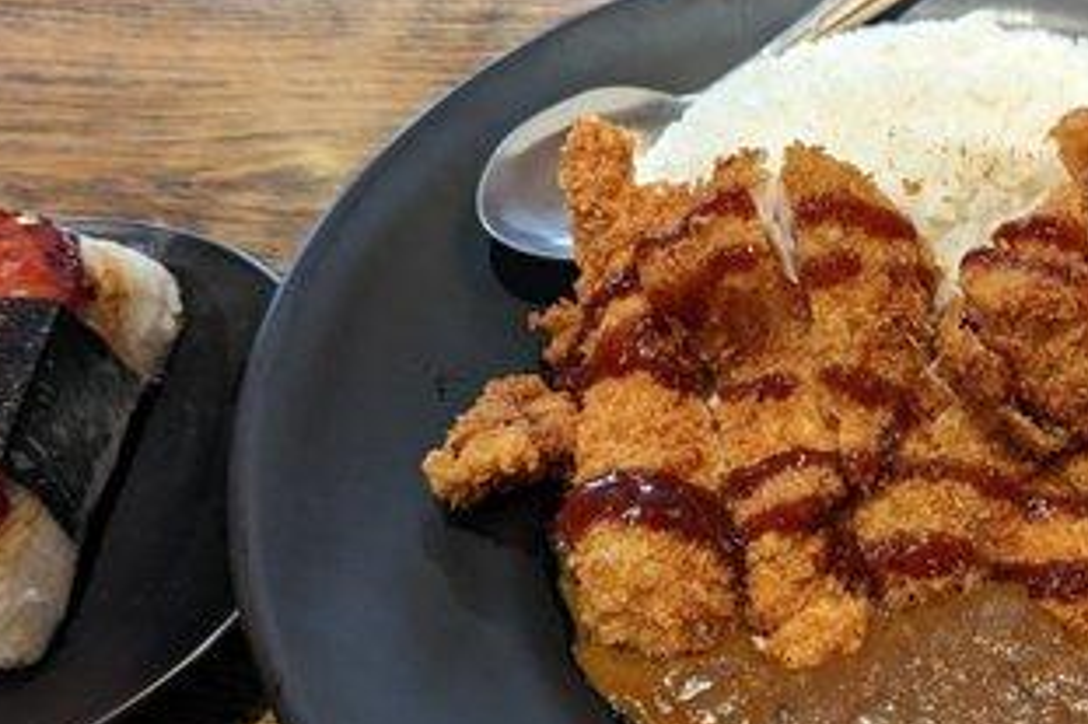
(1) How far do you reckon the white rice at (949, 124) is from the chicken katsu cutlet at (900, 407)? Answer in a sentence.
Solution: The Euclidean distance from the white rice at (949, 124) to the chicken katsu cutlet at (900, 407) measures 3.4 inches.
